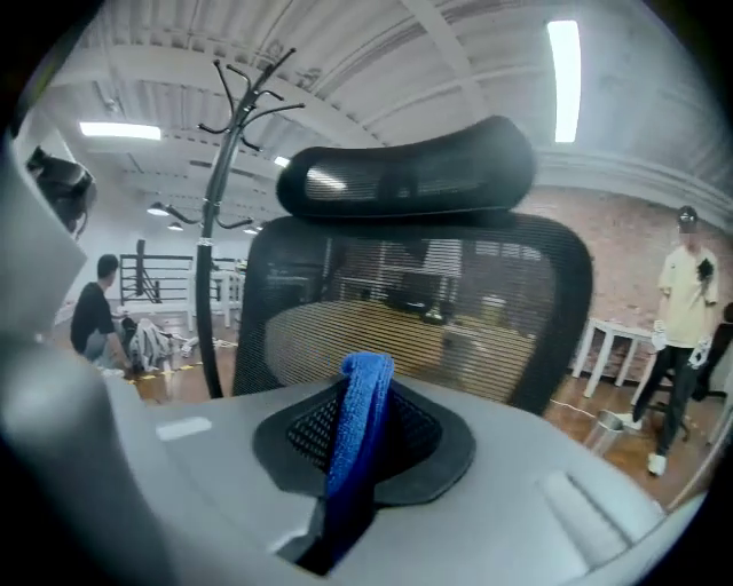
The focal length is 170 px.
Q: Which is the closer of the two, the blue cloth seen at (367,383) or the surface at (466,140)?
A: The blue cloth seen at (367,383)
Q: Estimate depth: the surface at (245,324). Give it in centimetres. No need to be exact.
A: 29 centimetres
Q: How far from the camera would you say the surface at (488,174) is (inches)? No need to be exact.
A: 6 inches
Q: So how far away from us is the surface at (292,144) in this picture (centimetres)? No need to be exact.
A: 237 centimetres
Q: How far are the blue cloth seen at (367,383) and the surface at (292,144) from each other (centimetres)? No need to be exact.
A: 370 centimetres
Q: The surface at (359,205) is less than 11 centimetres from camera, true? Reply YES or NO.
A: NO
